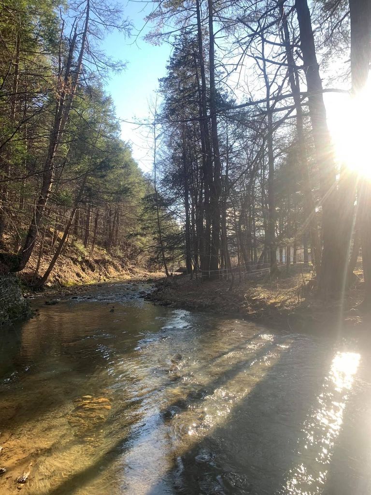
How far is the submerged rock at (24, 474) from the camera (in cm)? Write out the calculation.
Opposite edges: (32, 464), (16, 482)
Actual size ≈ 19.9 cm
Apparent size = sqrt((32 - 16)^2 + (482 - 464)^2) = 24 px
Focal length ≈ 280 px
Distance = focal length * actual size / apparent size = 280 * 19.9 / 24 = 232.2 cm
